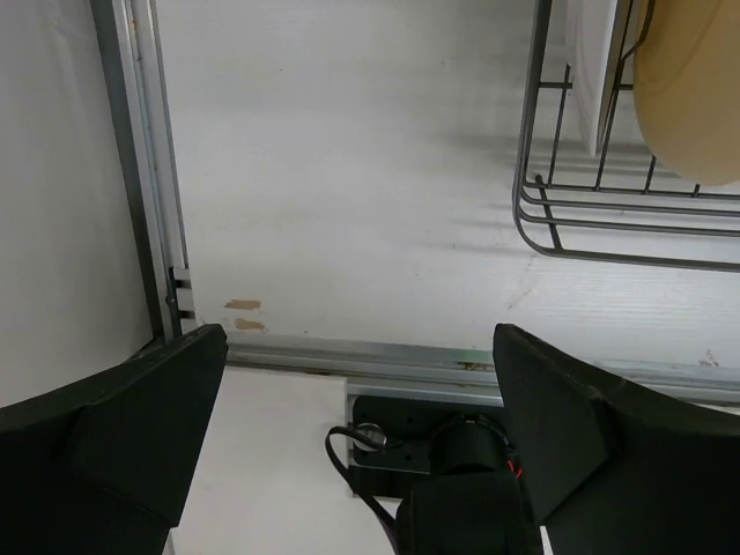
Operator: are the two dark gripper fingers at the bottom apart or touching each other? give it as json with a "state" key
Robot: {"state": "apart"}
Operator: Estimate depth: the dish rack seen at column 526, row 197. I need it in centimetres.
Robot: I'd say 29.8 centimeters.
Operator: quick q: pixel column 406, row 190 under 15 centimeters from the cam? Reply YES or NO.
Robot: NO.
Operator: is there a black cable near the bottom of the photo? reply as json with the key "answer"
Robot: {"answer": "yes"}
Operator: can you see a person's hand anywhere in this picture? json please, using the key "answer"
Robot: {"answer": "no"}
